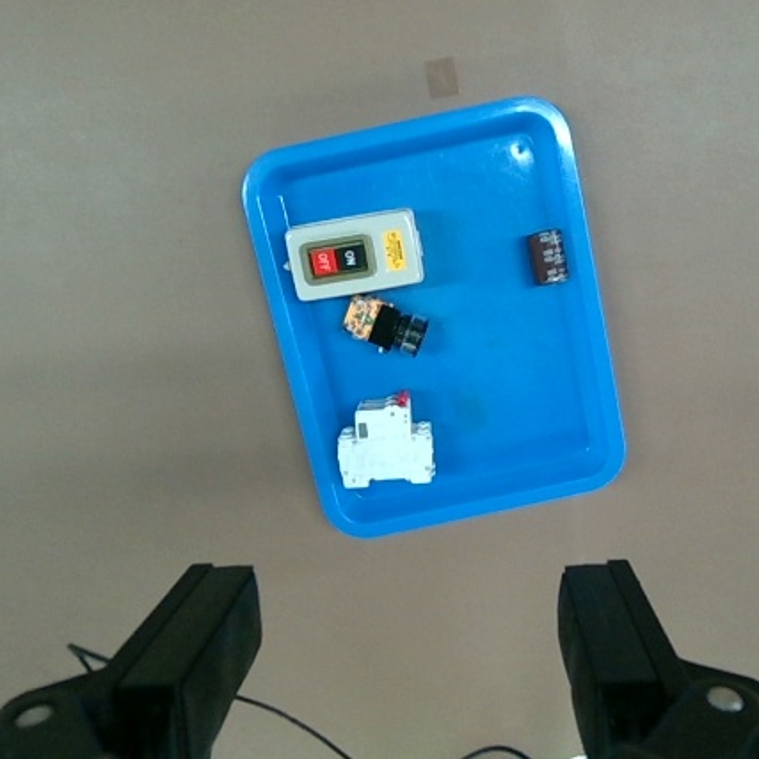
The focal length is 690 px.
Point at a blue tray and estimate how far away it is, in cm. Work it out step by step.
Position in the image: (509, 377)
Edge pixels: (397, 124), (481, 512)
Apparent size = sqrt((481 - 397)^2 + (512 - 124)^2) = 397 px
Actual size: about 33.0 cm
Distance = focal length * actual size / apparent size = 690 * 33.0 / 397 = 57.4 cm
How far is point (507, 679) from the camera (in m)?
0.659
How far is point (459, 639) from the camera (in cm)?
64.9
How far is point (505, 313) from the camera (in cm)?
59.0
